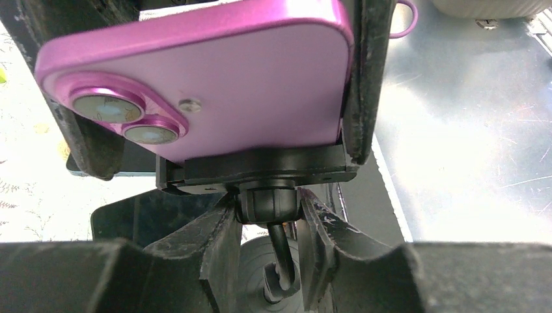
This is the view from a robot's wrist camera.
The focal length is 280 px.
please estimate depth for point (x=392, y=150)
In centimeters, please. 37.1 cm
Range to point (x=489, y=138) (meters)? 0.393 m
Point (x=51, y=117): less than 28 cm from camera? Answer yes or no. No
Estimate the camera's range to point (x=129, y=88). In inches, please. 2.5 in
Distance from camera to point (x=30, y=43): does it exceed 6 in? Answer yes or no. No
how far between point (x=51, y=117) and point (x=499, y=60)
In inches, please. 27.5 in
